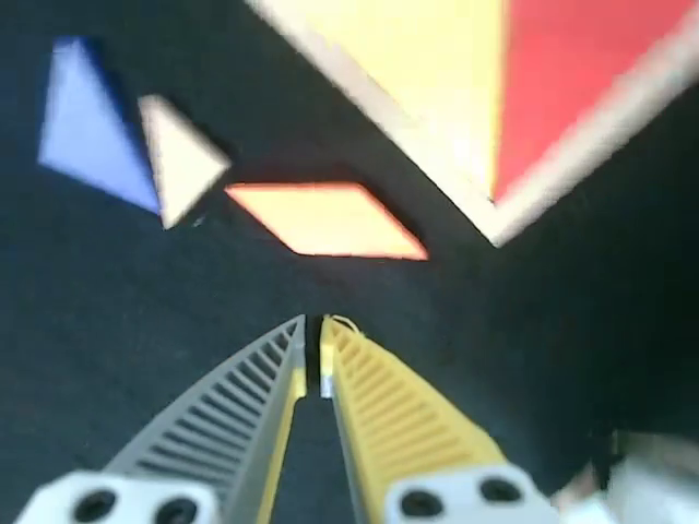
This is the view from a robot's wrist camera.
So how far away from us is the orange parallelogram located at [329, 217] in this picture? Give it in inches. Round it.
7
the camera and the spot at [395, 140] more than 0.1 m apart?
yes
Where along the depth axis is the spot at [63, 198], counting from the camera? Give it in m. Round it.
0.19
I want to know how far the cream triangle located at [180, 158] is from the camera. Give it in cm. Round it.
18
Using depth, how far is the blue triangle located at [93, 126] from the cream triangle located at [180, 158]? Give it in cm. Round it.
3
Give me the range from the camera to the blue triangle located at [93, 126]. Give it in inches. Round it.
7
